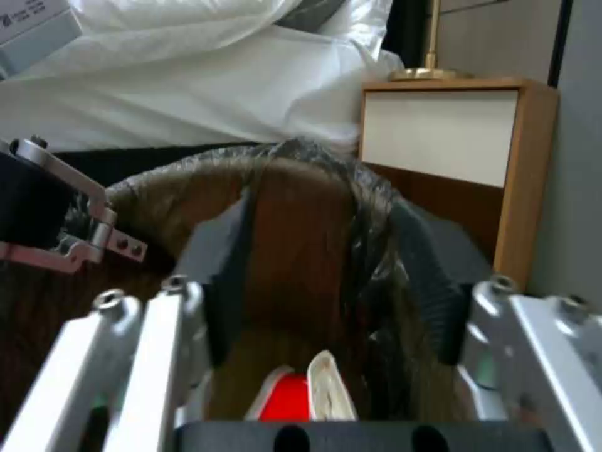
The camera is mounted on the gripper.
Seen from the camera, the spot at pixel (435,301) lies at a depth of 9.2 centimetres.
The spot at pixel (359,89) lies at a distance from the spot at pixel (281,230) of about 71.9 centimetres.
The straight-line distance between the spot at pixel (435,301) and the spot at pixel (578,270) is 97.2 centimetres.
